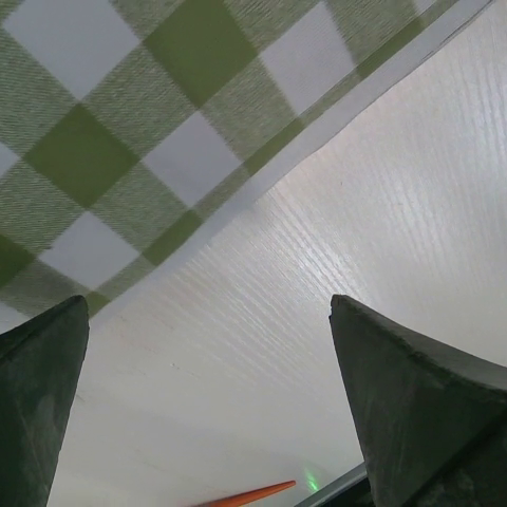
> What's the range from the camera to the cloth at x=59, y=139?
About 12.0 centimeters
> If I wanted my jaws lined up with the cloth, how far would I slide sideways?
4.3 centimeters left
